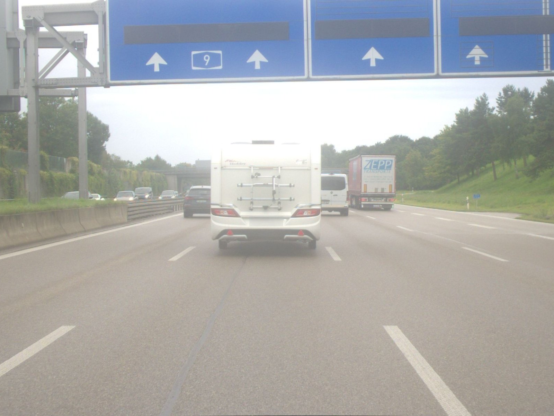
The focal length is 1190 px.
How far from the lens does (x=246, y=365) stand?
10252 millimetres

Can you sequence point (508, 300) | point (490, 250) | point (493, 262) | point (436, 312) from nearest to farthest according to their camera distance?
1. point (436, 312)
2. point (508, 300)
3. point (493, 262)
4. point (490, 250)

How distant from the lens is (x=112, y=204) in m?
45.5

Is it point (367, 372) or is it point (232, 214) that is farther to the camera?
point (232, 214)

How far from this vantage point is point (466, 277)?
66.3 ft

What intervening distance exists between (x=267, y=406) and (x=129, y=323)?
17.1ft

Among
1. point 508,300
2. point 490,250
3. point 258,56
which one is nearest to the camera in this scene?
point 508,300

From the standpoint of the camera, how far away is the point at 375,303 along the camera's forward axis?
15679mm

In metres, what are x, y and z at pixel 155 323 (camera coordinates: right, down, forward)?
(-1.37, 1.29, 13.42)

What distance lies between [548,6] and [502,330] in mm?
29485

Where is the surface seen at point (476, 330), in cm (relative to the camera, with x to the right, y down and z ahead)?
(216, 131, 1283)

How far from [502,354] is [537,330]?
6.13ft

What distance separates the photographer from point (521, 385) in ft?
30.4

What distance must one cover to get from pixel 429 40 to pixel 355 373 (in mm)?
31898

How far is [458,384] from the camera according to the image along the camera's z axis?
916cm

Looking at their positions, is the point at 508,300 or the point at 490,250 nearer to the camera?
the point at 508,300

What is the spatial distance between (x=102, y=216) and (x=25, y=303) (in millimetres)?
26811

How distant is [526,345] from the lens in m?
11.6

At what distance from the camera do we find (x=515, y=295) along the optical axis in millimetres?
16938

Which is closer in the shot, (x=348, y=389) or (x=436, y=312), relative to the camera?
(x=348, y=389)

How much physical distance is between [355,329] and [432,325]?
1.09 metres

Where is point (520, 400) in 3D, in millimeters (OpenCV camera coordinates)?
(1779, 1397, 8645)

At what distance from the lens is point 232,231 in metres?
24.9
